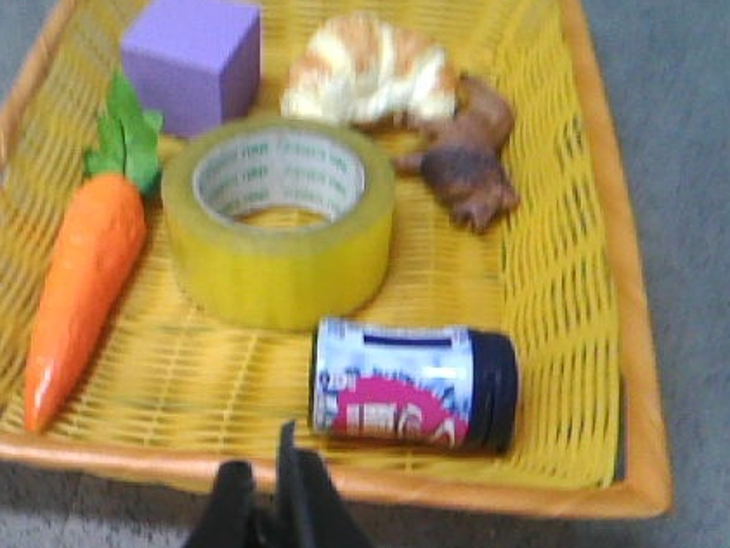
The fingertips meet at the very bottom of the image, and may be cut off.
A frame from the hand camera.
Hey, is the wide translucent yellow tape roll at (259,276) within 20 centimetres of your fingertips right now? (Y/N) N.
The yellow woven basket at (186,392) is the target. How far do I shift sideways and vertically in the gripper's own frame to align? 3.6 centimetres left, then 10.5 centimetres down.
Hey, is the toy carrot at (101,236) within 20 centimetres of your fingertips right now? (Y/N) N.
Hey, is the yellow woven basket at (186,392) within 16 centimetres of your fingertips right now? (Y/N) N.
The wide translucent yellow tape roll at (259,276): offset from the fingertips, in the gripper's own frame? 0.4 centimetres left, then 5.5 centimetres down, then 25.5 centimetres forward.
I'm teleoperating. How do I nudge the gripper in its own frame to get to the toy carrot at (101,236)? 7.8 centimetres left, then 4.6 centimetres down, then 28.6 centimetres forward.
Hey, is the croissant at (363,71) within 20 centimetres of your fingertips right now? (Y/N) N.
